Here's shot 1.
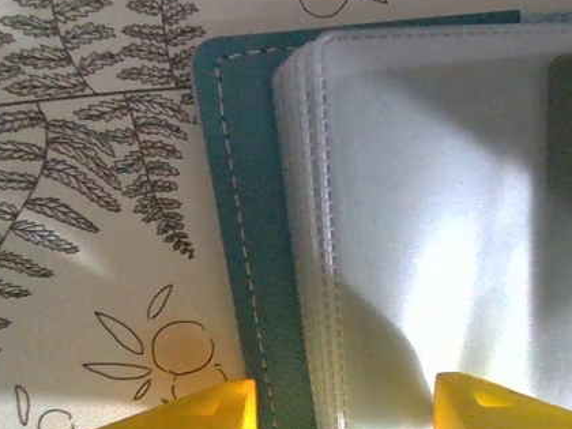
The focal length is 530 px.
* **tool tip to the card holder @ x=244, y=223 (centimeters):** 3.7
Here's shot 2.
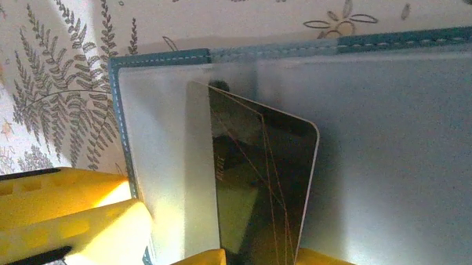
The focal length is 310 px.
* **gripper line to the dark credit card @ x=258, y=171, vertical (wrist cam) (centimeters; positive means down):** -2.8
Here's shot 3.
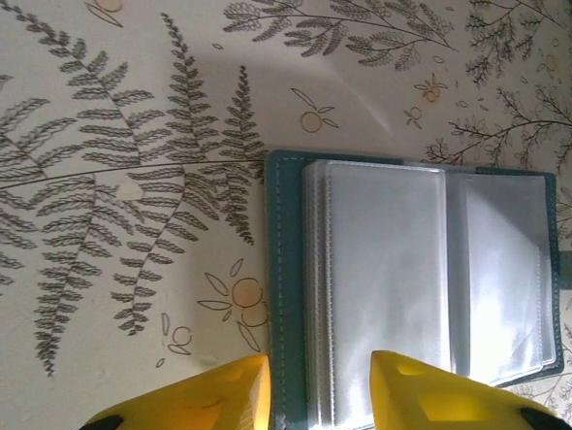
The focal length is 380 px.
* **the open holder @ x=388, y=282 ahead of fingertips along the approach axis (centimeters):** 4.8
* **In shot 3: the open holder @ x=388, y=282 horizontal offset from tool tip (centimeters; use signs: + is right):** 2.5
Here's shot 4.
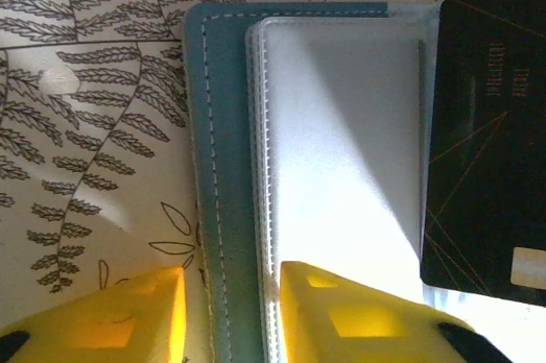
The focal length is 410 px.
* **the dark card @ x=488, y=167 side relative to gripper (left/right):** right
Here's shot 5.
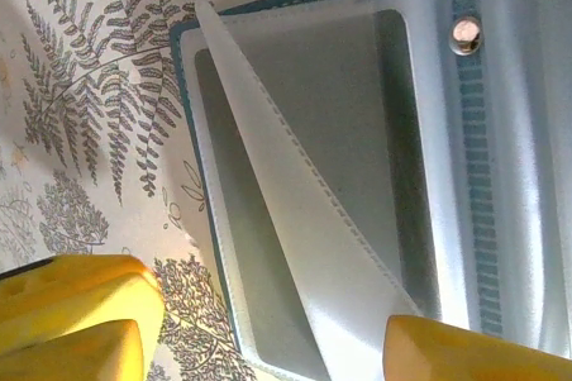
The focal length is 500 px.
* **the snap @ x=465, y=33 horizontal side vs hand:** right
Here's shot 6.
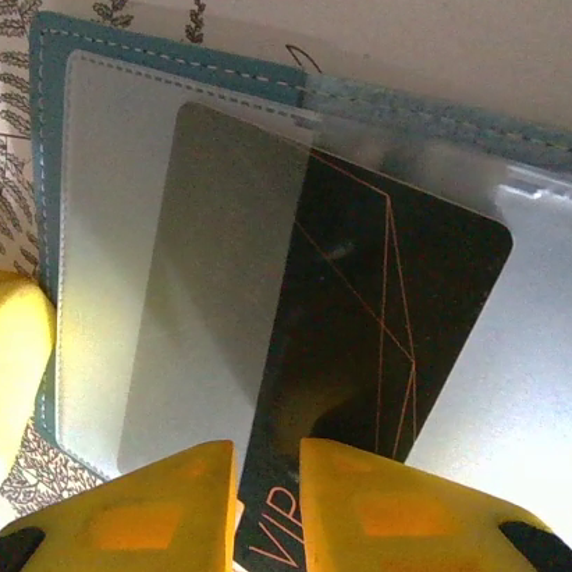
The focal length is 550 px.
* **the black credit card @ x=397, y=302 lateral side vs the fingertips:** right
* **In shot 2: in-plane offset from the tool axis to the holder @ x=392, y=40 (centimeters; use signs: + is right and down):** 3.3, -6.4
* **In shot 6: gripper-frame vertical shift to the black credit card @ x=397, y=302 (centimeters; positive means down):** -3.2
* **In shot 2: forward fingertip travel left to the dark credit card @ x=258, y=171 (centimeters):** 0.9
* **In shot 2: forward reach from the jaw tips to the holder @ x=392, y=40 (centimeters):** 1.0
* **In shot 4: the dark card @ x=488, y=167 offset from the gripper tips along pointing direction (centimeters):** 2.6
